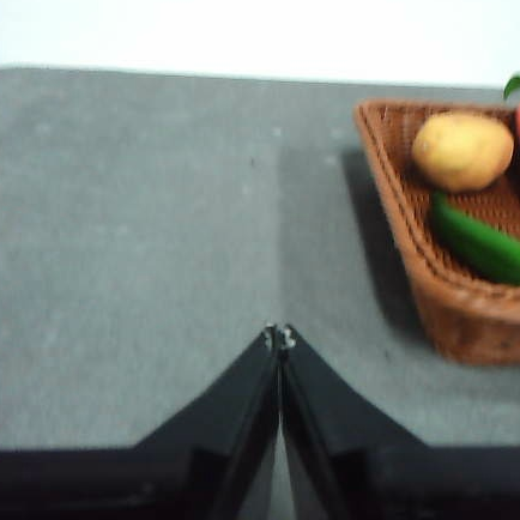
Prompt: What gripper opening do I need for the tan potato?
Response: 0.079 m

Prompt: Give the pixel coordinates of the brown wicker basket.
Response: (493,310)

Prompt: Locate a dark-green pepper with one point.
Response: (511,254)

